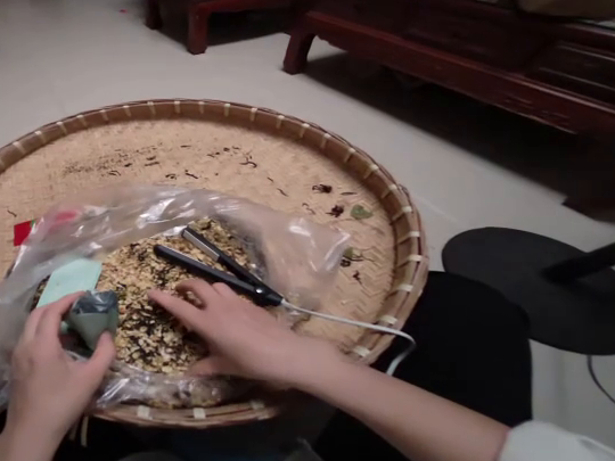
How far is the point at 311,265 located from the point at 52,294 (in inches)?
11.58

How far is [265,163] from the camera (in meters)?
0.666

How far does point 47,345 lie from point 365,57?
1.879 m

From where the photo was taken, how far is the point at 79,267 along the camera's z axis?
394mm

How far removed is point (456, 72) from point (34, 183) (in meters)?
1.490

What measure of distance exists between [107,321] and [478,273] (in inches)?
43.21

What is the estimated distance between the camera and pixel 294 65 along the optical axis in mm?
1721

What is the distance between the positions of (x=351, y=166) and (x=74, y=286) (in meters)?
0.494

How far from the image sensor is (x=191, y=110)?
672mm

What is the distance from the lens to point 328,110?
1.774 m

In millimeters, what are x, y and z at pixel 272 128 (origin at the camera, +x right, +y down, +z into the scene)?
(-58, -263, 706)

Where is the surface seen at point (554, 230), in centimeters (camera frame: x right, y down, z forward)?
(65.3, -2.3, 143.3)

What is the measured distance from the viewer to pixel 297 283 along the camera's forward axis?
0.468 metres

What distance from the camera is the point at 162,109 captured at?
653mm

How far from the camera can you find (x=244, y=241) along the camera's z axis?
0.492 meters

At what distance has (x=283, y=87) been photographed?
70.35 inches

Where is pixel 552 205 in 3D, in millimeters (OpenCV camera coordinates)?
(700, -130, 1527)
